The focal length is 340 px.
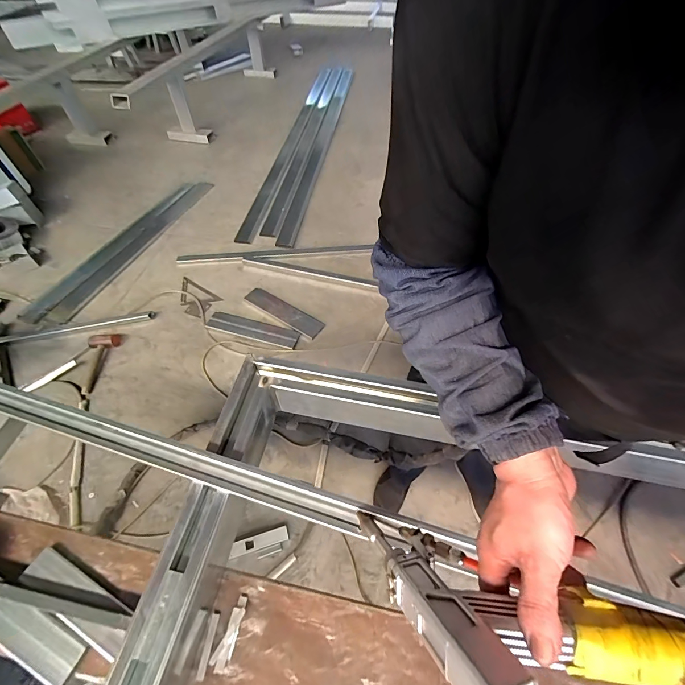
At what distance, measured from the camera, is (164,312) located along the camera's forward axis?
1.666 m

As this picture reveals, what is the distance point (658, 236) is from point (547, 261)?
2.06 inches

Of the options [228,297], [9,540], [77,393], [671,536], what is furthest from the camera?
[228,297]

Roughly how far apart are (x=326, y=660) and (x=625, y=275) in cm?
55.2

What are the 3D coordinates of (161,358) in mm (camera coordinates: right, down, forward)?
(-803, 72, 1510)

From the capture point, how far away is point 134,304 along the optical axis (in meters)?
1.657

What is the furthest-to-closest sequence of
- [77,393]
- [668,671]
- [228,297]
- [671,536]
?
[228,297]
[77,393]
[671,536]
[668,671]

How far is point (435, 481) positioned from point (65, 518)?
1.244m

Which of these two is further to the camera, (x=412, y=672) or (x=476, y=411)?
(x=412, y=672)

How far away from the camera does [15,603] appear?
1.514 feet

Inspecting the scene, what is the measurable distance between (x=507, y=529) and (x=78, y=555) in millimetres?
603

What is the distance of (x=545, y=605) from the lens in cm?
24.5

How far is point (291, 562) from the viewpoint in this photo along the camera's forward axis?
1.063 metres

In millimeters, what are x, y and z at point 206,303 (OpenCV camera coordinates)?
(-676, -194, 1698)

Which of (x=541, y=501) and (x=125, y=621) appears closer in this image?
(x=541, y=501)

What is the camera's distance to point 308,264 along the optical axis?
6.098ft

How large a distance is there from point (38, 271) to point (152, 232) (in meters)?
0.599

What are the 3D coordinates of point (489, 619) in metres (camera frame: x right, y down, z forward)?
(0.113, 0.214, 0.263)

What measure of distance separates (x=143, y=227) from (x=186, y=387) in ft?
3.759

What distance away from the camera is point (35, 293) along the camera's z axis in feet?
5.707

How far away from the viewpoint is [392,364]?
1.441m

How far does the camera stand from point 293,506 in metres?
0.449

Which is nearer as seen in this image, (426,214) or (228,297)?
(426,214)
